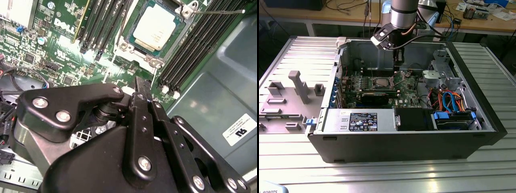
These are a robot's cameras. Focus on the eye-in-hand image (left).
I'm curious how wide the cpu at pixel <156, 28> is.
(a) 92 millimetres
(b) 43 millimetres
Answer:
(b)
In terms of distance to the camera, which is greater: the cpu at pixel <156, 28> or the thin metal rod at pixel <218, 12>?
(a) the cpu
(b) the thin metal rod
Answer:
(a)
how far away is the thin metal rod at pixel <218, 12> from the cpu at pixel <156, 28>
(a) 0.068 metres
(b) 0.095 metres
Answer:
(a)
